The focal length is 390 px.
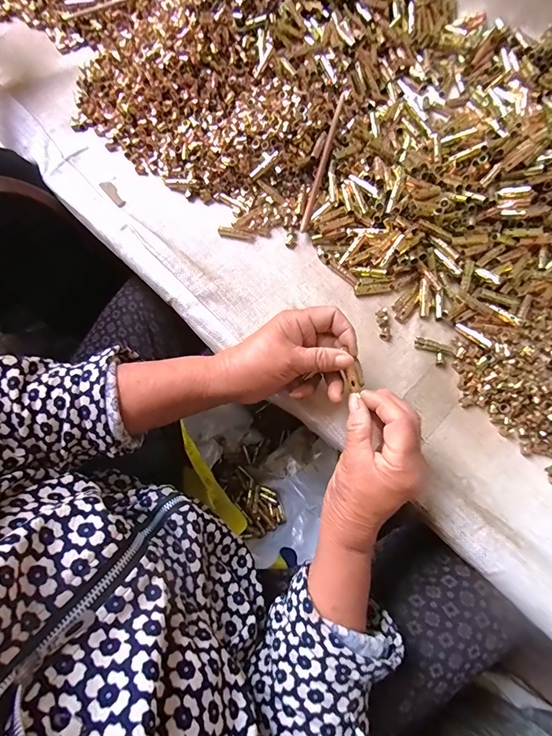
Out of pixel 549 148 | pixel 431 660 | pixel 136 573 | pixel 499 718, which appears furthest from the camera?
pixel 499 718

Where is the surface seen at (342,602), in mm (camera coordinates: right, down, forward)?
(51, 179, 295)

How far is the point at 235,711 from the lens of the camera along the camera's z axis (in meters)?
0.256

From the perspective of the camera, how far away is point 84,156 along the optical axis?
1.572 ft

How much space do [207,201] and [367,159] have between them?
0.196 metres

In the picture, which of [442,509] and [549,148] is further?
[549,148]

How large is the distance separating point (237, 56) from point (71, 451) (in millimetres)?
509

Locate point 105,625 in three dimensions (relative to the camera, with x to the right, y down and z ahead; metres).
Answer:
(-0.102, 0.154, 0.230)

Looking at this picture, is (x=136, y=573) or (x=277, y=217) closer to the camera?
(x=136, y=573)

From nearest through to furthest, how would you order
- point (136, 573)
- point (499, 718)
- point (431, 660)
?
point (136, 573) → point (431, 660) → point (499, 718)

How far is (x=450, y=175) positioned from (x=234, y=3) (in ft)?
1.155

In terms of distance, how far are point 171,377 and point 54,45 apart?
579 millimetres

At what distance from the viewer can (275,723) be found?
0.279 m

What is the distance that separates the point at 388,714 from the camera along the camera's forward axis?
32.9 centimetres

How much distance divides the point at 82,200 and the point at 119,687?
46.7 cm

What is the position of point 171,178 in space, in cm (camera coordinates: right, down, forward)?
(-12.4, -22.7, 46.2)

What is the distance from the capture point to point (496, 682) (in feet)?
1.862

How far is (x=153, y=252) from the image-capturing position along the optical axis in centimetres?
42.1

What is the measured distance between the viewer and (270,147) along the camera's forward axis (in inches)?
17.89

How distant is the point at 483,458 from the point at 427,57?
0.554m

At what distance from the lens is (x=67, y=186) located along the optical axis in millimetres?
466

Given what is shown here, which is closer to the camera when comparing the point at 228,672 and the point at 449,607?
the point at 228,672

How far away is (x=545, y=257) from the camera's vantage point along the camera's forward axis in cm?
43.4
